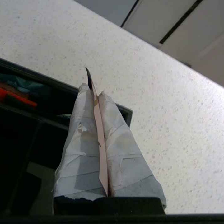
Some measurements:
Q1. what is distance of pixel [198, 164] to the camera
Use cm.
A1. ~33.4 cm

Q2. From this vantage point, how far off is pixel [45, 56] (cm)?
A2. ~29.2 cm

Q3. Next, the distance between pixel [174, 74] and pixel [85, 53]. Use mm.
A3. ~183 mm

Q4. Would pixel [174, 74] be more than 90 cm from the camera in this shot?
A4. No

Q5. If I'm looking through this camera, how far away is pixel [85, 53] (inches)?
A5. ~13.2 in

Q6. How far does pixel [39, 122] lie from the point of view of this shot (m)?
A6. ~0.160 m

